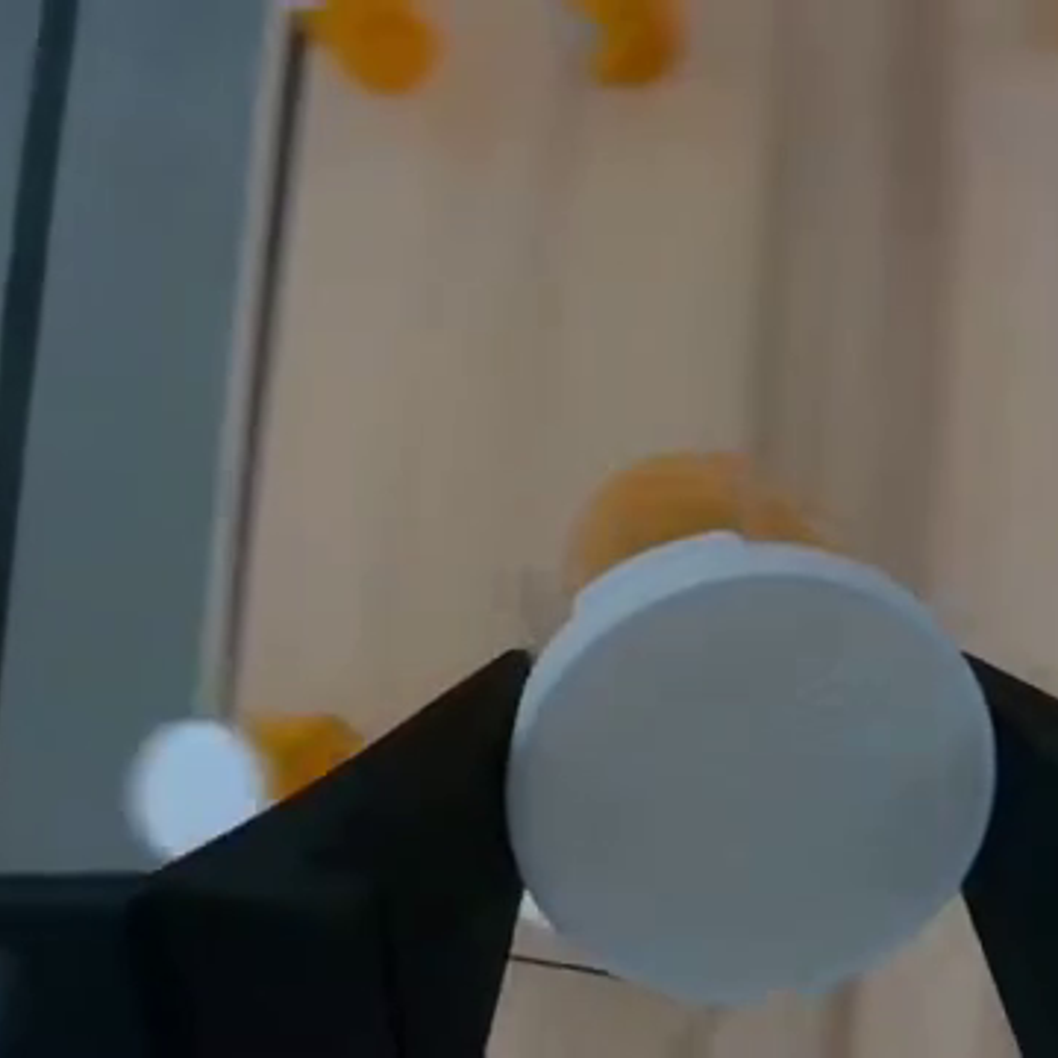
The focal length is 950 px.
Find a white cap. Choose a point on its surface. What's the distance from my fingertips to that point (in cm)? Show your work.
Where the fingertips would meet: pixel (749, 704), depth: about 11.0 cm
White cap: pixel (750, 783), depth: about 8.3 cm
Ahead = object depth - fingertip depth = 8.3 - 11.0 = -2.7 cm
Right of the fingertips: about -0.2 cm
Down from the fingertips: about 0.2 cm
Total distance = sqrt(ahead^2 + right^2 + down^2) = sqrt((-2.7)^2 + (-0.2)^2 + 0.2^2) = 2.7 cm
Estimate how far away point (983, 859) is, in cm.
9.0
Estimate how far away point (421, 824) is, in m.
0.066
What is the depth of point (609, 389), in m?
0.348
